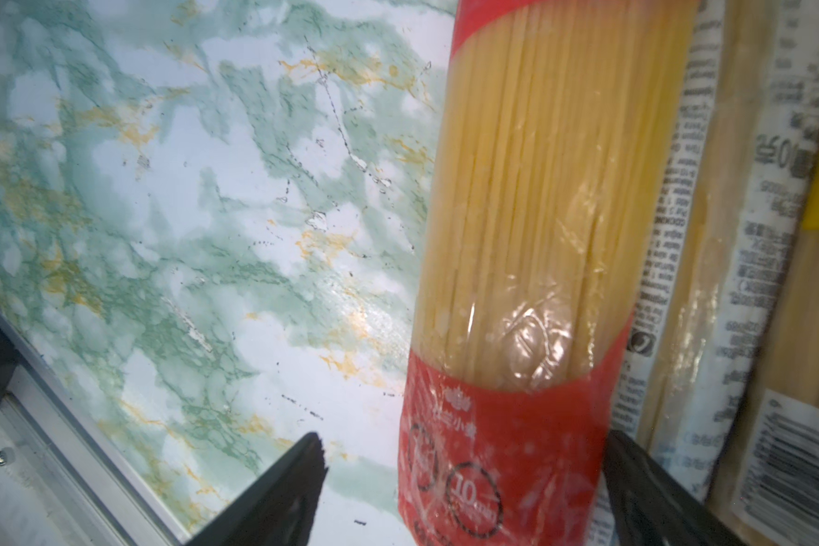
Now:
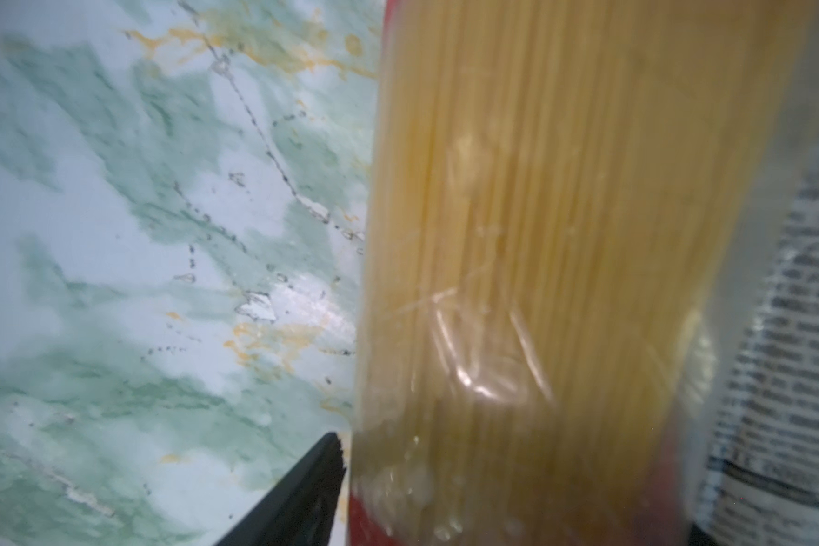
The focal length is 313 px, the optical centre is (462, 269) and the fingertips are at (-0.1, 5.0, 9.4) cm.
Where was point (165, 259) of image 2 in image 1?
[273, 187]
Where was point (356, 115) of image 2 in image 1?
[389, 109]
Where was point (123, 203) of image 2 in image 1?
[258, 152]
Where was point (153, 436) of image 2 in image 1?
[244, 300]
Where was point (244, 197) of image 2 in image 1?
[322, 153]
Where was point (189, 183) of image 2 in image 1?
[294, 143]
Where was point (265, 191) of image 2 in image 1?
[334, 150]
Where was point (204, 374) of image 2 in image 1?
[280, 261]
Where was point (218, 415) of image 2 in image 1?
[283, 289]
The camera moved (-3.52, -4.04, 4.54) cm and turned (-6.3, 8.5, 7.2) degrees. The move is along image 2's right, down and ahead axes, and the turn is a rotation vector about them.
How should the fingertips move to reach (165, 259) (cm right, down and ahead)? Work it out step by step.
Match in image 1: (273, 187)
Lens distortion: small, but non-square pixels can throw off triangulation
Estimated depth ≈ 9.8 cm
Right of the camera = (x - centre x) × depth / focal length = (165 - 462) × 9.8 / 313 = -9.3 cm
Down from the camera = (y - centre y) × depth / focal length = (259 - 269) × 9.8 / 313 = -0.3 cm
From the fingertips = (right, down, depth) - fingertips = (-9.3, -0.3, 9.8) - (-0.1, 5.0, 9.4) = (-9.2, -5.3, 0.4) cm
If I closed now, would that point be between the fingertips? no
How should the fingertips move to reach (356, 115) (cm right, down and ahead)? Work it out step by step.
Match in image 1: (389, 109)
Lens distortion: small
With the camera's turn undone = (389, 109) rotated by (6.3, -8.5, -7.2) degrees = (306, 67)
Shift in x = 306 - 356 = -50 px
Pixels from centre = 306 - 462 = -156 px
Depth = (focal length × move right - pixels from centre × move ahead) / shift = (313 × (-3.52) - (-156) × 4.54) / (-50) = (-1101.76 - (-708.24)) / (-50) = -393.52 / (-50) = 7.9 cm
Right of the camera ≈ -2.7 cm
Down from the camera ≈ -3.7 cm
From the fingertips = (right, down, depth) - fingertips = (-2.7, -3.7, 7.9) - (-0.1, 5.0, 9.4) = (-2.6, -8.7, -1.5) cm
If I closed now, would that point be between the fingertips? no
